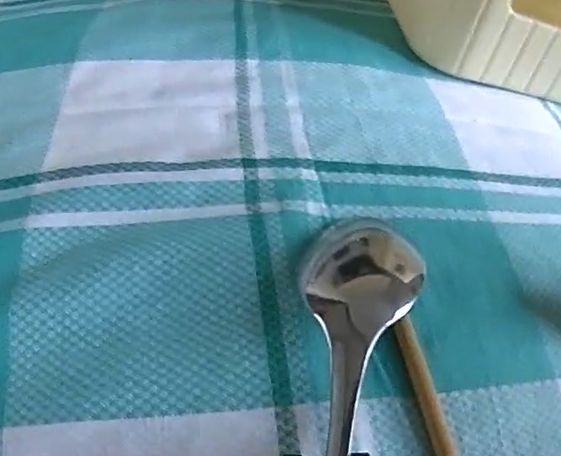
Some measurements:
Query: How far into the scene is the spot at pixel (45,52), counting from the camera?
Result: 24.3 cm
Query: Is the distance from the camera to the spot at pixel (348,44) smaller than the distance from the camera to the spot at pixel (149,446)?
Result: no
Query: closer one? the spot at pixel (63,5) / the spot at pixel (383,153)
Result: the spot at pixel (383,153)
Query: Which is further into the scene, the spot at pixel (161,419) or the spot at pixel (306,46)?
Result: the spot at pixel (306,46)
